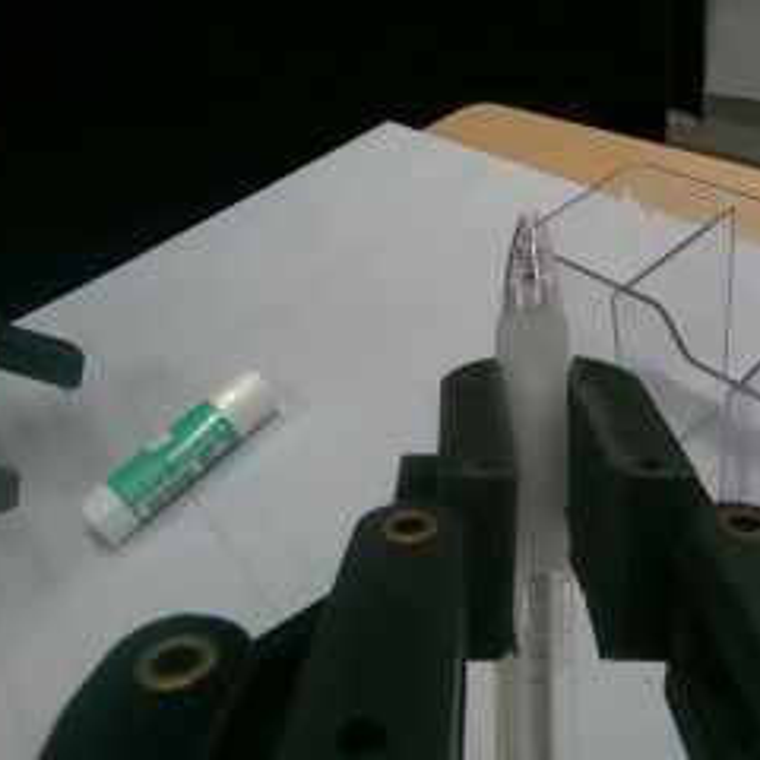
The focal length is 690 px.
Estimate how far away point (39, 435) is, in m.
0.372
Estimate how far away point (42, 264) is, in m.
0.851
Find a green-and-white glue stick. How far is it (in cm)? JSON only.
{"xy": [166, 467], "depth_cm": 30.5}
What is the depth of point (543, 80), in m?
1.459
